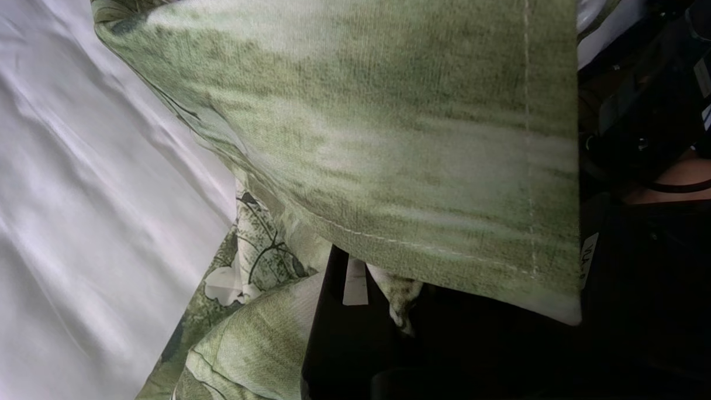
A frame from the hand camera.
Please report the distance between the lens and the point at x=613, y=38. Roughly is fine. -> Maybe 41 in.
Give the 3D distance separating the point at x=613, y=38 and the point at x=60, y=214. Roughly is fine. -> About 51 in.
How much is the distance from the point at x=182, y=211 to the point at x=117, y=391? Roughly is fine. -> It comes to 5 in.
